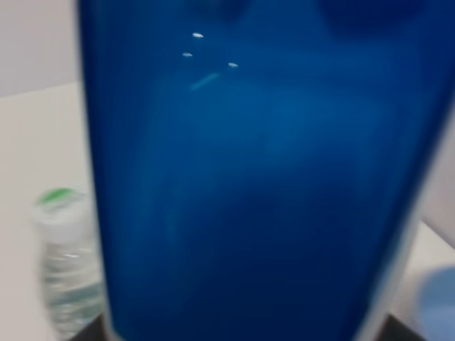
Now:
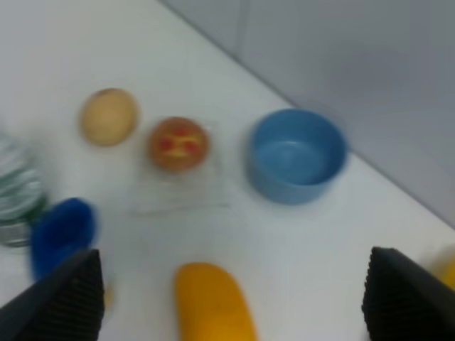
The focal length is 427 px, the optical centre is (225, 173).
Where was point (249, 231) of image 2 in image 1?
out of view
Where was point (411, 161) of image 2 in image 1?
out of view
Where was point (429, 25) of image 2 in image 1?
out of view
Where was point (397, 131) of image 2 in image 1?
out of view
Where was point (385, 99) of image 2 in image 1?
out of view
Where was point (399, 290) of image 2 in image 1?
on the gripper
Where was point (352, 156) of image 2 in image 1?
out of view
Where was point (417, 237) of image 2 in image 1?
out of view
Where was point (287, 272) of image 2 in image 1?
out of view
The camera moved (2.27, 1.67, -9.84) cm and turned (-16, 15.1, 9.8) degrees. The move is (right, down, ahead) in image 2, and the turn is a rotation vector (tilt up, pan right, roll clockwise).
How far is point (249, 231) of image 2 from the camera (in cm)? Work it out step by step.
Match in image 1: out of view, so can't triangulate
Depth ≈ 47.4 cm
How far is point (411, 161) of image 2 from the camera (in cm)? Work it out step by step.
Match in image 1: out of view, so can't triangulate
Depth ≈ 48.0 cm
